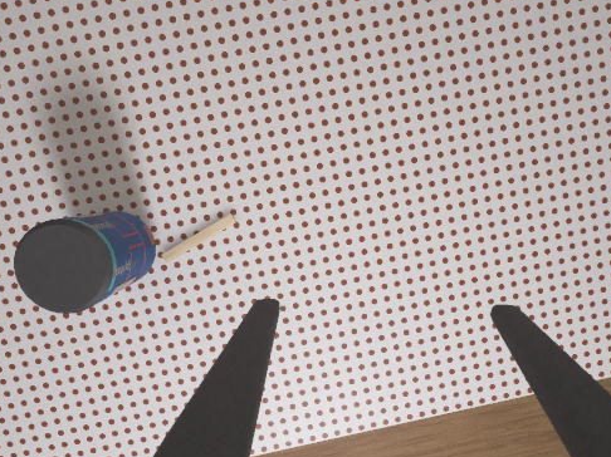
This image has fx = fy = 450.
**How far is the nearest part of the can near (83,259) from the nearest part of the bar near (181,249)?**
Approx. 0.006 meters

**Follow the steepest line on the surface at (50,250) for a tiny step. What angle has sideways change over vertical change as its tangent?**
Approx. 90°

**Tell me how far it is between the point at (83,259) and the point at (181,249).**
Approx. 0.114 meters

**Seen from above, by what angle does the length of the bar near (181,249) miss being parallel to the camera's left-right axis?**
Approx. 31°

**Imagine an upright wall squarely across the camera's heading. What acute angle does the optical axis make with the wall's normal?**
Approx. 84°

